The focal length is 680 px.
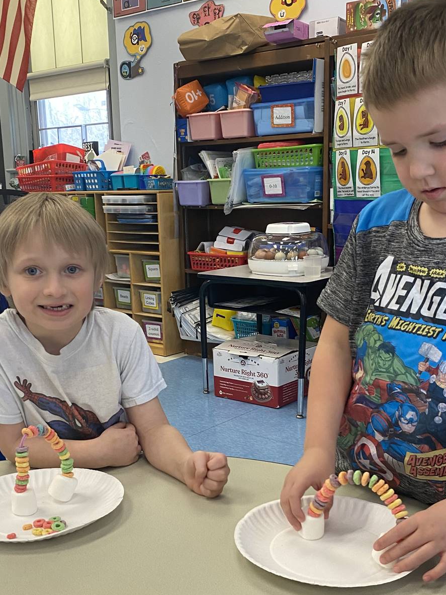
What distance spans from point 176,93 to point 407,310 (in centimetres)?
331

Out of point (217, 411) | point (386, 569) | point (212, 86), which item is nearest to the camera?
point (386, 569)

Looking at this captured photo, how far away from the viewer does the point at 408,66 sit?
81 centimetres

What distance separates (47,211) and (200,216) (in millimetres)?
3148

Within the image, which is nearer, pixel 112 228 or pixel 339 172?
pixel 339 172

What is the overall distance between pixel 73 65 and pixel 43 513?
4.81 m

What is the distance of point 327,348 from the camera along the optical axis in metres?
1.07

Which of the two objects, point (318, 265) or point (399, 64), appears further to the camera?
point (318, 265)

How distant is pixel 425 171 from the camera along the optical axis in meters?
0.83

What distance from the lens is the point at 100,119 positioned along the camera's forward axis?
17.0 feet

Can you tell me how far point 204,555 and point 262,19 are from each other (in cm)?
339

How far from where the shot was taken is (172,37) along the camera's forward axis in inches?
169

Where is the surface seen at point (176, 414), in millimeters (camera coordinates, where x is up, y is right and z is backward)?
(-550, -218, -3160)

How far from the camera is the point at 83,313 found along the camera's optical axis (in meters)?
1.15

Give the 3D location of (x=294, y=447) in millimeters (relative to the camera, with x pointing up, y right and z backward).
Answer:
(-607, 289, -2703)

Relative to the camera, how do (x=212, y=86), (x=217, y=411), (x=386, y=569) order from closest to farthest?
(x=386, y=569) → (x=217, y=411) → (x=212, y=86)

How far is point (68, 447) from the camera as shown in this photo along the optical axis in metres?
1.06

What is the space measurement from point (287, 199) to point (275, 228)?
28 cm

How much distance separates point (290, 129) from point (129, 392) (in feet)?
8.76

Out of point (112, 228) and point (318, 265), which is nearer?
point (318, 265)

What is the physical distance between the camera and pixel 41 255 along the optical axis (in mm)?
1099

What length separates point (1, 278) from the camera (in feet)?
3.77

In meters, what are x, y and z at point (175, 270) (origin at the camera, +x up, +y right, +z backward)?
(0.16, -0.29, -4.16)
